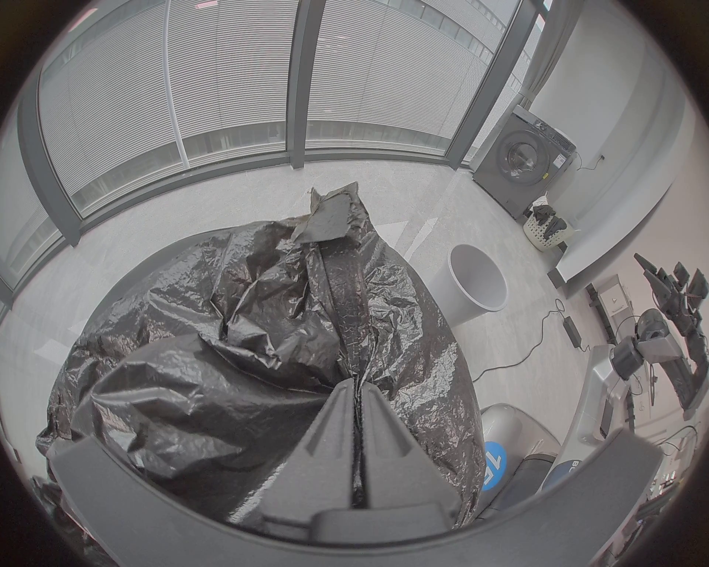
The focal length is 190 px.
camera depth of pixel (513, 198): 1.28 m
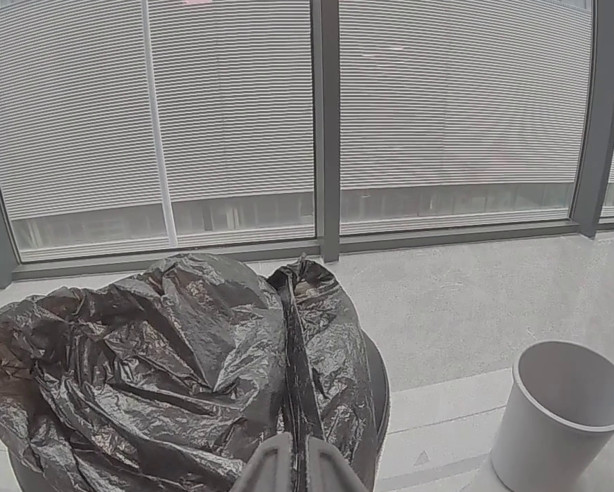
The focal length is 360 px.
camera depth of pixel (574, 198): 1.76 m
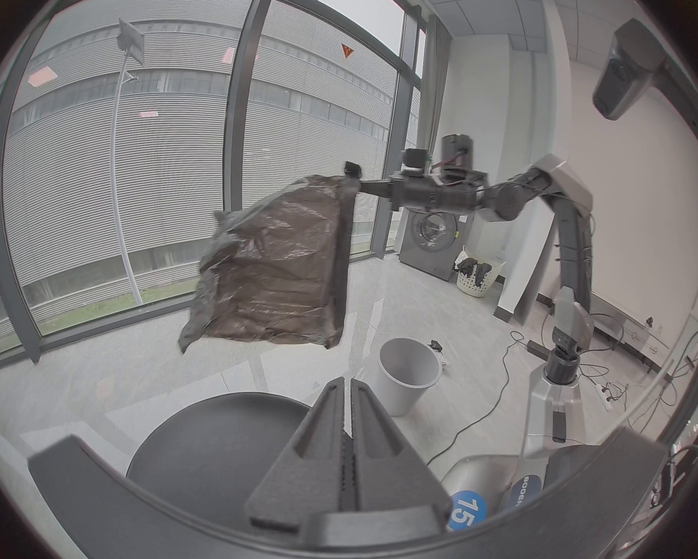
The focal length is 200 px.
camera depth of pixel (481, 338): 1.15 m
